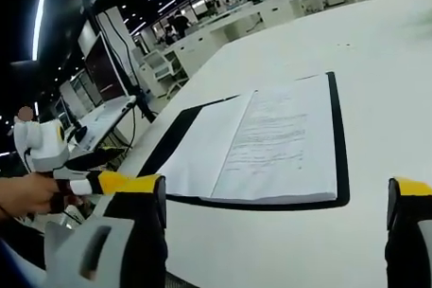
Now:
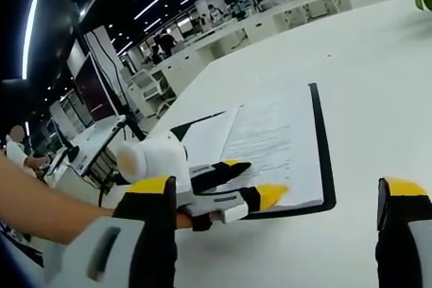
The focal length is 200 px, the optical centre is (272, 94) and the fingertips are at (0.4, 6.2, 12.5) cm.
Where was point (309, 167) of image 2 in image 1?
[324, 159]
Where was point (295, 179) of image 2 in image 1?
[309, 170]
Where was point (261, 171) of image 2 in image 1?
[274, 159]
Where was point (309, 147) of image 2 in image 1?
[325, 138]
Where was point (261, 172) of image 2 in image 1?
[273, 161]
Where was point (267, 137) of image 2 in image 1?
[281, 125]
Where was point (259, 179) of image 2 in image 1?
[271, 168]
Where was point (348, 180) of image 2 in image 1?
[363, 175]
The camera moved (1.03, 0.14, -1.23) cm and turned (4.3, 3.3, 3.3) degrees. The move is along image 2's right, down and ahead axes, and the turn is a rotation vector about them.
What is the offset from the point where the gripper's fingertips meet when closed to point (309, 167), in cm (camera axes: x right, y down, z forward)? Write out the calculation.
In image 1: (324, 159)
Lens distortion: small
With the camera's turn undone = (324, 159) rotated by (-4.3, -3.3, -3.3) degrees = (317, 172)
Parallax in x = 317 - 309 = 8 px, too small to triangulate
Depth ≈ 26.5 cm
Right of the camera ≈ 5.2 cm
Down from the camera ≈ 10.3 cm
Offset = (right, down, depth) - fingertips = (5.2, 10.3, 26.5) - (0.4, 6.2, 12.5) = (4.8, 4.1, 14.0) cm
Between the fingers? no
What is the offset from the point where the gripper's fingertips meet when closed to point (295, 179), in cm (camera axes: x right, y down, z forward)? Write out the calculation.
In image 1: (309, 170)
Lens distortion: small
With the camera's turn undone = (309, 170) rotated by (-4.3, -3.3, -3.3) degrees = (303, 185)
Parallax in x = 303 - 295 = 8 px, too small to triangulate
Depth ≈ 25.5 cm
Right of the camera ≈ 3.2 cm
Down from the camera ≈ 11.6 cm
Offset = (right, down, depth) - fingertips = (3.2, 11.6, 25.5) - (0.4, 6.2, 12.5) = (2.8, 5.4, 13.0) cm
Between the fingers? no
